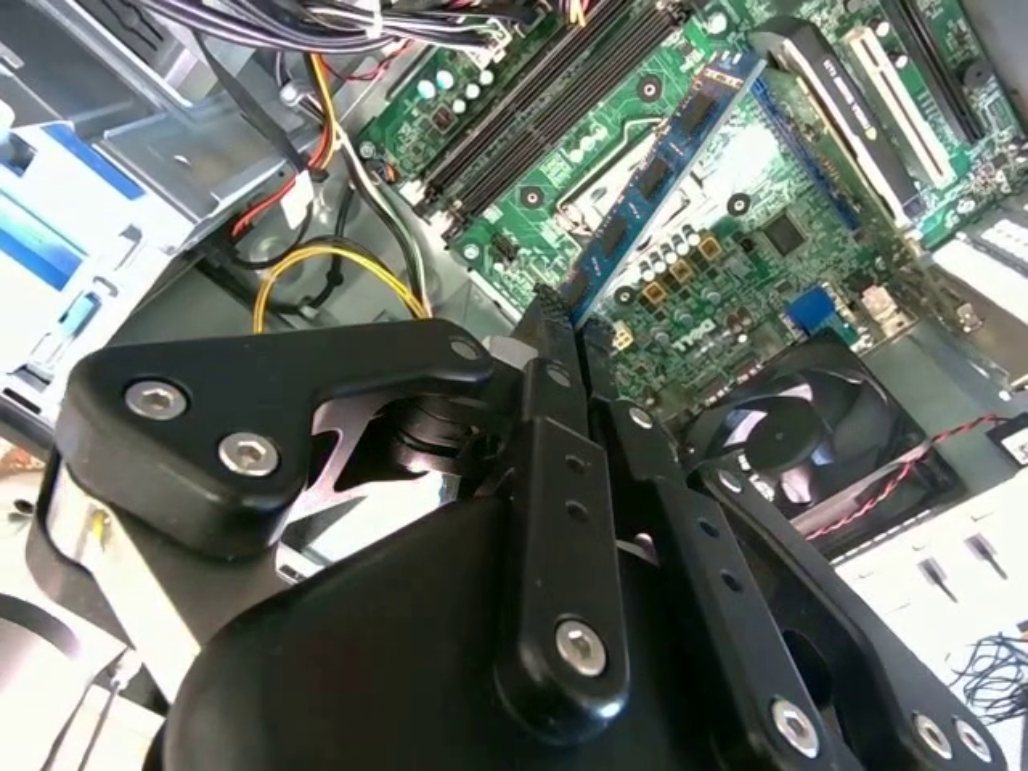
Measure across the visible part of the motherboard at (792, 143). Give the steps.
Actual size ≈ 26.1 cm
Opposite edges: (465, 261), (993, 72)
Size in the image = √((993 - 465)² + (261 - 72)²) = 561 px
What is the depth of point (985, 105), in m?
0.294
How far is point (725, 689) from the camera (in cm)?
6.7
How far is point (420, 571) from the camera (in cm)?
7.3
